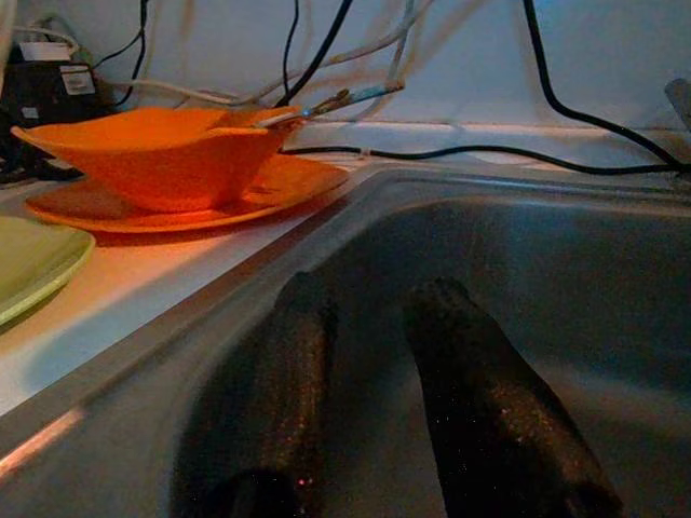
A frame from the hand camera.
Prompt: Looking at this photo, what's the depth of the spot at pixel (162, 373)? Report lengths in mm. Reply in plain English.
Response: The spot at pixel (162, 373) appears at a camera distance of 152 millimeters.

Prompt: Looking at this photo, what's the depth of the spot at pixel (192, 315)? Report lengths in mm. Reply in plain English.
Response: The spot at pixel (192, 315) appears at a camera distance of 187 millimeters.

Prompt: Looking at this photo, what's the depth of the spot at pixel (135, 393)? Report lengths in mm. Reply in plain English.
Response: The spot at pixel (135, 393) appears at a camera distance of 143 millimeters.

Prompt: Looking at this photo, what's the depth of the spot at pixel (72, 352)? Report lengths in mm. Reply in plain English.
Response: The spot at pixel (72, 352) appears at a camera distance of 169 millimeters.

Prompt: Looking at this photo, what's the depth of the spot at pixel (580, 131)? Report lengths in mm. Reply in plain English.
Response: The spot at pixel (580, 131) appears at a camera distance of 392 millimeters.

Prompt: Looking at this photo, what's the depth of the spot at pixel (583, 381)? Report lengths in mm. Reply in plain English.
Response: The spot at pixel (583, 381) appears at a camera distance of 361 millimeters.

